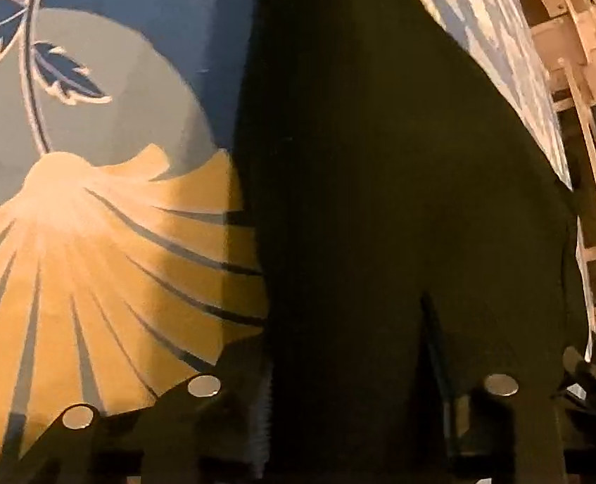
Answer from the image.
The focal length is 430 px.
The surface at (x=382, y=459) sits 95 millimeters from the camera.
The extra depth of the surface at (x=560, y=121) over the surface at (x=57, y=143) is 1792 millimeters.
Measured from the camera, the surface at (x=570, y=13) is 1830 millimeters away.
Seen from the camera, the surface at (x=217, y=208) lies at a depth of 137 millimeters.
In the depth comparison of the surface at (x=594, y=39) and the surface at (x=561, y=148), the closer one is the surface at (x=561, y=148).
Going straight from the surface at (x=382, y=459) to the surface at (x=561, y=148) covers 1130 millimeters.
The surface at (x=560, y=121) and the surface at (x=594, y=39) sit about 738 millimeters from each other.
